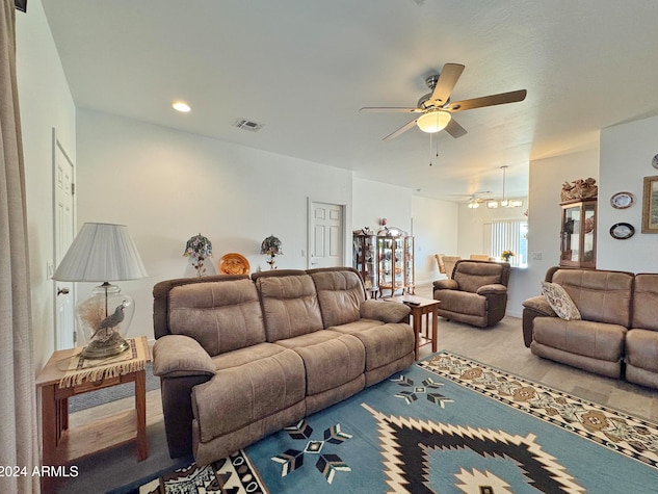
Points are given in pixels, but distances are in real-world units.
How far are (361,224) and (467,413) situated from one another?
4.73 meters

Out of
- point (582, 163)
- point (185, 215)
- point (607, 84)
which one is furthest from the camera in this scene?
point (582, 163)

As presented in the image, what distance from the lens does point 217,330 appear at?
213 centimetres

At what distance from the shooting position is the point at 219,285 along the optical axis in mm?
2303

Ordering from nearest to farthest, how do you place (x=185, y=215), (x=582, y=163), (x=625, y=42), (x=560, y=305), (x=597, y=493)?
(x=597, y=493)
(x=625, y=42)
(x=560, y=305)
(x=185, y=215)
(x=582, y=163)

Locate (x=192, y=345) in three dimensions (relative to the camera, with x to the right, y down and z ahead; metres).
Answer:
(-0.89, 0.65, 1.82)

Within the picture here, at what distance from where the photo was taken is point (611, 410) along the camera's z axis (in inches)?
84.7

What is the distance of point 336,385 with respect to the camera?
83.7 inches

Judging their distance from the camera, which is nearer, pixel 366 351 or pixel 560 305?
pixel 366 351

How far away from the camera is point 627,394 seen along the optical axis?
2.38 meters

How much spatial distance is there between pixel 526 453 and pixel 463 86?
2.84m

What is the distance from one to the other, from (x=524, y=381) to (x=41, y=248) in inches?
156

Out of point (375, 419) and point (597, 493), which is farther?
point (375, 419)

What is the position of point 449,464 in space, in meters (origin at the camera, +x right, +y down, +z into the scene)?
(0.70, 1.27, 1.62)

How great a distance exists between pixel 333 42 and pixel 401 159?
302 centimetres

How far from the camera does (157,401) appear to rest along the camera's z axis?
2.30 metres

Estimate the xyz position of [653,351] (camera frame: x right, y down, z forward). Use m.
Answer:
(2.76, 0.89, 2.37)

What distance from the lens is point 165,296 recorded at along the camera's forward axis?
2.08m

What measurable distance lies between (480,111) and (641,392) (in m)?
2.98

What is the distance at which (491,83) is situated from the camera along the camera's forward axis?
2.47 m

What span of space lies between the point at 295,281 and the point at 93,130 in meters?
2.83

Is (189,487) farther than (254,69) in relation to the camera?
No

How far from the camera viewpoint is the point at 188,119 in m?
3.25
